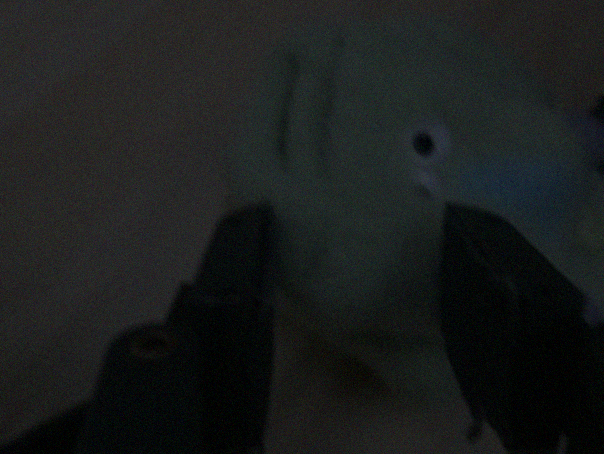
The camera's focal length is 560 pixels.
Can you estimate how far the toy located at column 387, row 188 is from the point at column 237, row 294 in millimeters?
39 mm
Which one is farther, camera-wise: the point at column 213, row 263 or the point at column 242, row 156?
the point at column 242, row 156
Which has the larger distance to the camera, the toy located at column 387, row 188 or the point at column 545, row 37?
the point at column 545, row 37
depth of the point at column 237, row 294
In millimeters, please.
72 mm
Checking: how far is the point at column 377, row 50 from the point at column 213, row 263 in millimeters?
57 mm
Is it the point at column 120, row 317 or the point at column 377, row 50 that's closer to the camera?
the point at column 377, row 50
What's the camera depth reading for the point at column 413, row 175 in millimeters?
100 mm
